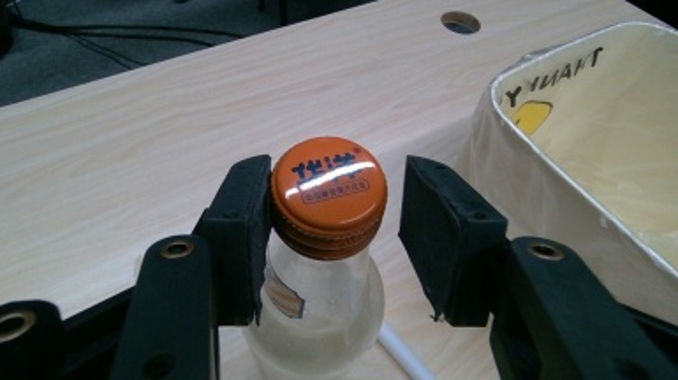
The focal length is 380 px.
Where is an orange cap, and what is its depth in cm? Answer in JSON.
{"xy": [328, 182], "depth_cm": 9.3}
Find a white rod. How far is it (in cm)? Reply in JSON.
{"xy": [390, 340], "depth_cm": 26.1}
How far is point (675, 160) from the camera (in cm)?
26.1
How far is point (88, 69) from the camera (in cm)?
131.2
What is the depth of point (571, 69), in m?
0.245
